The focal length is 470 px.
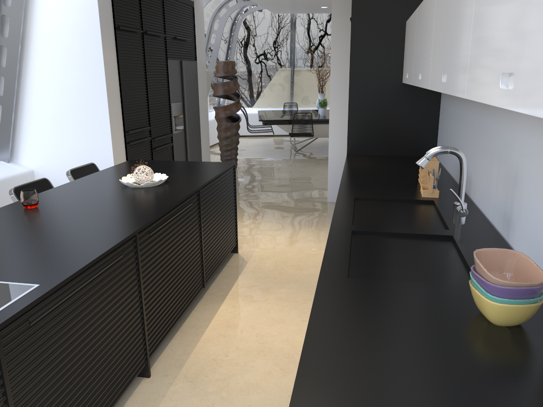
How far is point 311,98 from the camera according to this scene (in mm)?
12665

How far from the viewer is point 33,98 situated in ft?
16.1

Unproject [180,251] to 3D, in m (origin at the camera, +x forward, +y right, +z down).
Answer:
(2.99, -0.58, 0.30)

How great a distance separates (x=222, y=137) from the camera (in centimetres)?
806

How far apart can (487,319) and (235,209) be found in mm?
2977

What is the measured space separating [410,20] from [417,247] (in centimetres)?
227

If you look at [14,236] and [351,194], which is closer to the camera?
[14,236]

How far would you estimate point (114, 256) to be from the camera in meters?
2.18

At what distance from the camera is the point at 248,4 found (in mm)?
10005

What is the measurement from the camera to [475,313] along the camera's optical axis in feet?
4.96

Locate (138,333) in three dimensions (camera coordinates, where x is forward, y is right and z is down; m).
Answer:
(2.45, -0.69, 0.68)

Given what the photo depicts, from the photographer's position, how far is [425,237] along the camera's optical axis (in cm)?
227

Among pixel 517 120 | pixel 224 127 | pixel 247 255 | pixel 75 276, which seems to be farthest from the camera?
pixel 224 127

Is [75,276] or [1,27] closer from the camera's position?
[75,276]

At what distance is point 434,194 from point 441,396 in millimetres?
1957

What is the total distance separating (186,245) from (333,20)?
3.67 meters

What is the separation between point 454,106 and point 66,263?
2941mm

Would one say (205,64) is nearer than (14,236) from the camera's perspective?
No

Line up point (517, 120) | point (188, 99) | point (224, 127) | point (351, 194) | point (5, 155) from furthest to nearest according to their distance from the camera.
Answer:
point (224, 127)
point (188, 99)
point (5, 155)
point (351, 194)
point (517, 120)

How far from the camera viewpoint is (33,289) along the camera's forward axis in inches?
67.6

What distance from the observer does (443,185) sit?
3224 mm

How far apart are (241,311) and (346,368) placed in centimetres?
212

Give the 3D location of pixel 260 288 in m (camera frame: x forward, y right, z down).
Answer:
(3.66, -0.09, 0.66)
